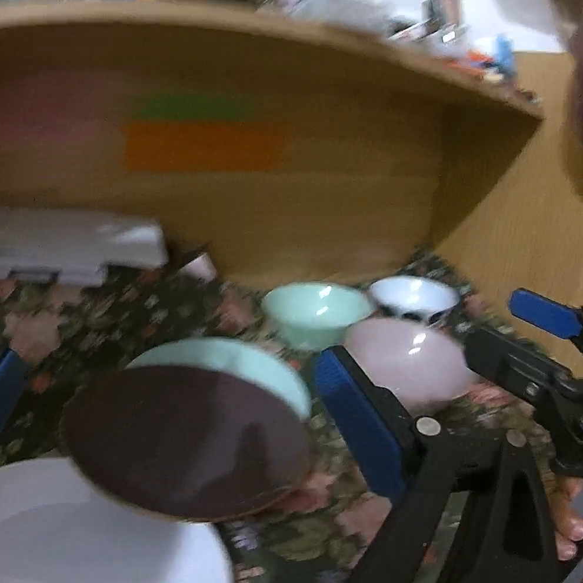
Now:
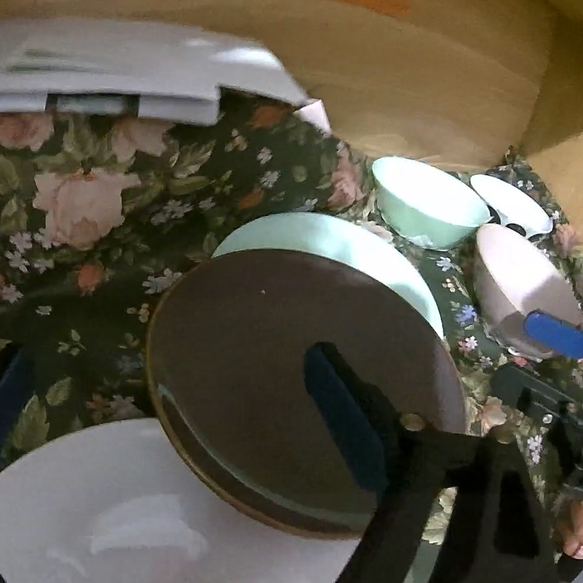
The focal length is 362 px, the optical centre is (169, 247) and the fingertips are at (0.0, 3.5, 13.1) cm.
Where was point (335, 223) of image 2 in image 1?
[222, 344]
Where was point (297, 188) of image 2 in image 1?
[185, 321]
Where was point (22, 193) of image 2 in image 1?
out of view
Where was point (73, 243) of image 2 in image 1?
[29, 359]
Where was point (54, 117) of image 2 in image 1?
[15, 282]
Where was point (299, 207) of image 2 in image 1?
[189, 335]
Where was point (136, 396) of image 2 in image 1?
[59, 448]
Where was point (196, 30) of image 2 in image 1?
[109, 216]
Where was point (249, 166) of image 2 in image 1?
[141, 309]
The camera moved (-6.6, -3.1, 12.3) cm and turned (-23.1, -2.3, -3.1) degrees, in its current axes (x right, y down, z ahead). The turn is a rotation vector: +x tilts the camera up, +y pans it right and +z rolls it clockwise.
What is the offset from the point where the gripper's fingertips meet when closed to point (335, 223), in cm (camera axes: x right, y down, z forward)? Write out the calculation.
In image 1: (222, 344)
Lens distortion: too large to triangulate
Depth: about 28.7 cm
Right of the camera: about 14.2 cm
Down from the camera: about -2.0 cm
From the fingertips = (right, down, depth) - fingertips = (14.2, -2.0, 28.7) - (0.0, 3.5, 13.1) = (14.2, -5.5, 15.6) cm
Is that point where the fingertips would close? no
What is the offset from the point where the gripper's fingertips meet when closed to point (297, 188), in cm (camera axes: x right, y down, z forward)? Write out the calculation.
In image 1: (185, 321)
Lens distortion: too large to triangulate
Depth: about 26.1 cm
Right of the camera: about 9.8 cm
Down from the camera: about -4.5 cm
From the fingertips = (right, down, depth) - fingertips = (9.8, -4.5, 26.1) - (0.0, 3.5, 13.1) = (9.8, -8.0, 13.0) cm
Is that point where the fingertips would close? no
